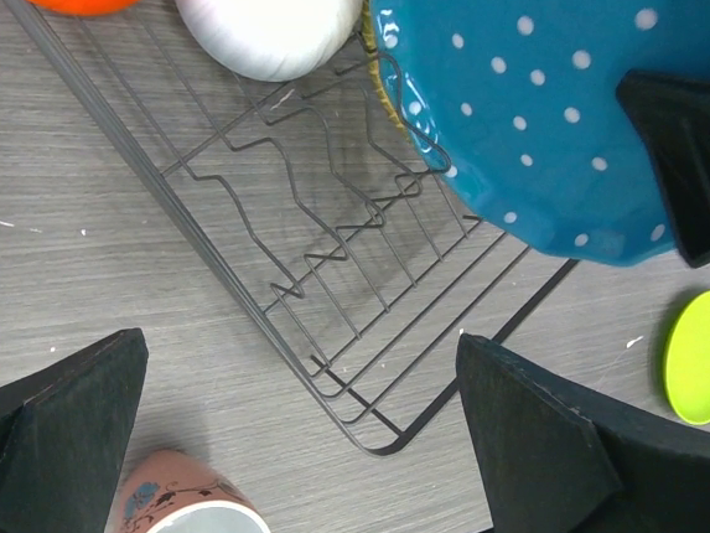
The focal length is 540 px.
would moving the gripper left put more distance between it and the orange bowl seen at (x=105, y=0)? nope
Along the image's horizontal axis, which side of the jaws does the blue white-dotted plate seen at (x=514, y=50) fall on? right
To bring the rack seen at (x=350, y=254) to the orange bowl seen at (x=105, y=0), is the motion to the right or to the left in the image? left
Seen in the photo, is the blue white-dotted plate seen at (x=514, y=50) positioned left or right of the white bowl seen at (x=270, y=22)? right
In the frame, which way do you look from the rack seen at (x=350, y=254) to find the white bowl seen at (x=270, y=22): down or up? up
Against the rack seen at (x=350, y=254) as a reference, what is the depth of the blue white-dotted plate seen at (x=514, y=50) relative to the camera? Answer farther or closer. closer
